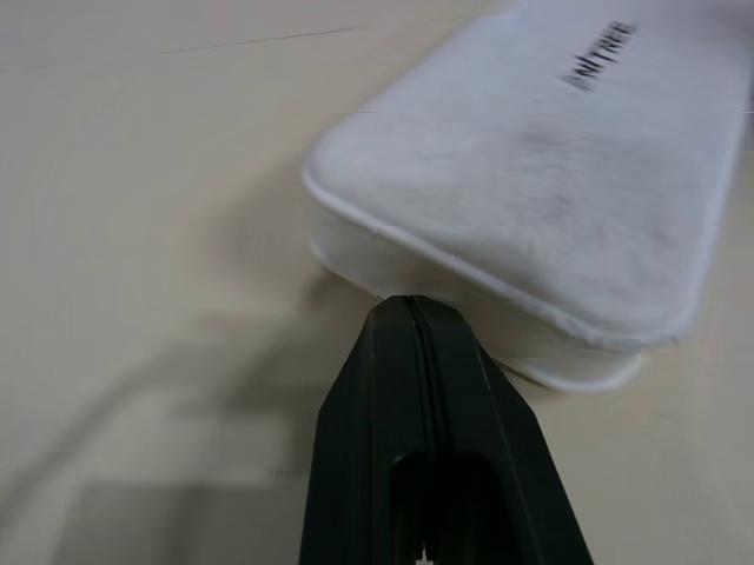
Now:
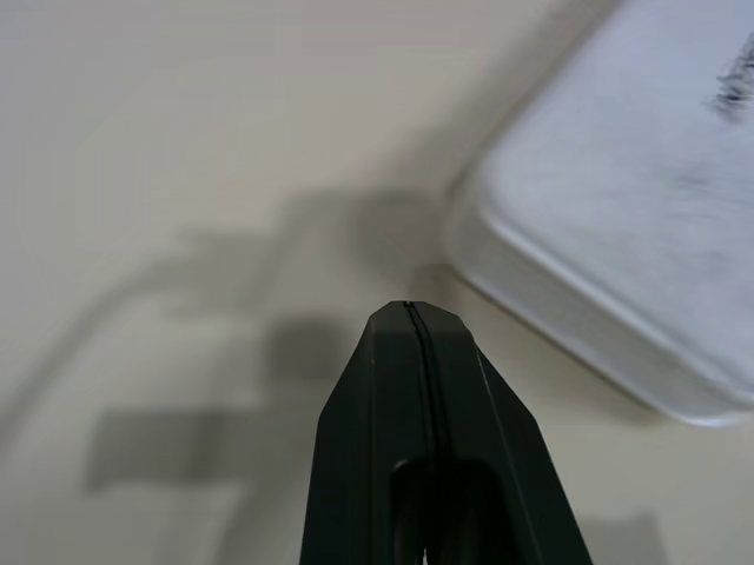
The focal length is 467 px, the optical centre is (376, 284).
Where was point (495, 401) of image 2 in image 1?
on the gripper
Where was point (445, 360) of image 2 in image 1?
on the gripper
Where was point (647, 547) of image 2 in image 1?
out of view
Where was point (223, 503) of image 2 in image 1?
out of view
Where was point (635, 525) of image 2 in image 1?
out of view
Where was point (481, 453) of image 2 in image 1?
on the gripper
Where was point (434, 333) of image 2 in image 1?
on the gripper
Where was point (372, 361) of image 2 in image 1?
on the gripper
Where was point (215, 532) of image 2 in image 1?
out of view
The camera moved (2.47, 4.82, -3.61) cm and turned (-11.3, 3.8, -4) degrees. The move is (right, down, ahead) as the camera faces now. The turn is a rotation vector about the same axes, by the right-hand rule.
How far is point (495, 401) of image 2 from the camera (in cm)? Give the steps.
In image 1: it moves with the camera, so can't triangulate
Estimated depth ≈ 6.5 cm
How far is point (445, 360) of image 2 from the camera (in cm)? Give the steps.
In image 1: it moves with the camera, so can't triangulate
Estimated depth ≈ 7.0 cm
